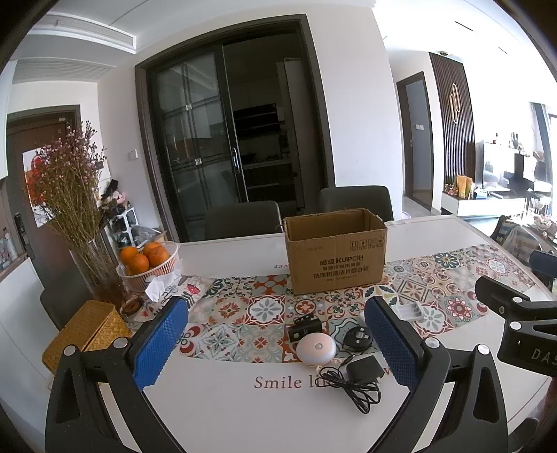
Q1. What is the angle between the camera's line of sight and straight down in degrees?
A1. 68

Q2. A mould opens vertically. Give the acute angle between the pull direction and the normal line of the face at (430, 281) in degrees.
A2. 0

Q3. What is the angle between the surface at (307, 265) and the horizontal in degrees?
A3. 89

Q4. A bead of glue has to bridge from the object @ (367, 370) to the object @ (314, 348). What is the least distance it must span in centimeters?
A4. 3.3

